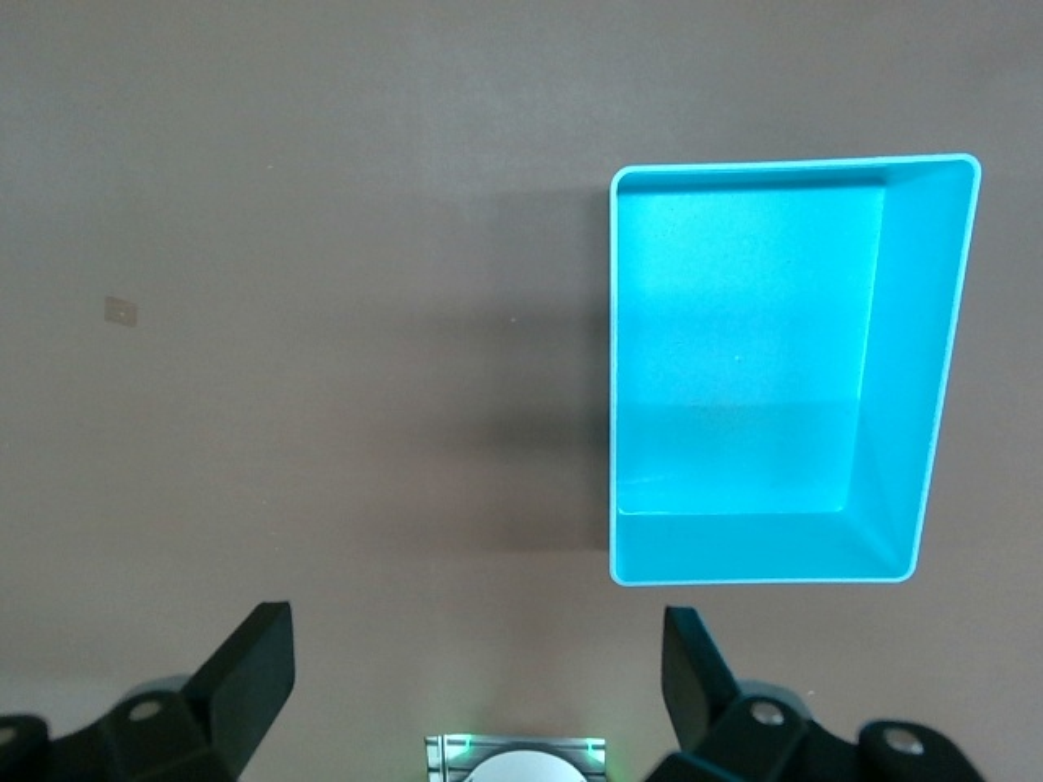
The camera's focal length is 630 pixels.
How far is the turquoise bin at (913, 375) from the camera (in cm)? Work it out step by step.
Physical size ≈ 25.4 cm
Opposite edges: (610, 370), (949, 370)
Size in the image = 949 - 610 = 339 px
Distance = focal length · physical size / size in the image = 630 · 25.4 / 339 = 47.2 cm
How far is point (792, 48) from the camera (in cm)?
48.2
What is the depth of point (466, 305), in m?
0.550
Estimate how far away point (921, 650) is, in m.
0.630
